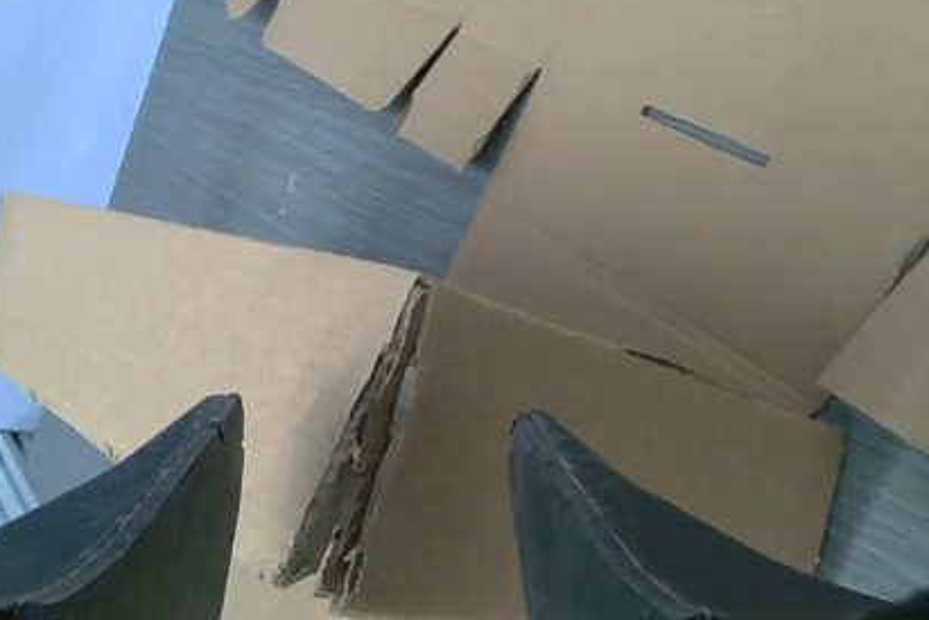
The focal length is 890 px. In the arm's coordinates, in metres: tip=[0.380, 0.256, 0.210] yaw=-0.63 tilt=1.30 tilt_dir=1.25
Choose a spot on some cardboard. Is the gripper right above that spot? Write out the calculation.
Cardboard: pixel (383, 381)
Going straight down, the gripper lands at: (413, 424)
Offset right in the image ≈ 0.000 m
Offset up in the image ≈ 0.007 m
Image right, in the arm's axes = (cos(yaw), sin(yaw)) = (cos(-0.63), sin(-0.63)) = (0.808, -0.589)
Image up, in the arm's axes = (-sin(yaw), cos(yaw)) = (0.589, 0.808)
Move = offset right × image right + offset up × image up = 0.000 × (0.808, -0.589) + 0.007 × (0.589, 0.808) = (0.004, 0.006) m
Target = tip + move = (0.380, 0.256) + (0.004, 0.006) = (0.384, 0.262) m
Distance to move = √(0.004² + 0.006²) = 0.007 m
Lined up (within 0.02 m)? 0.007 < 0.02, so yes
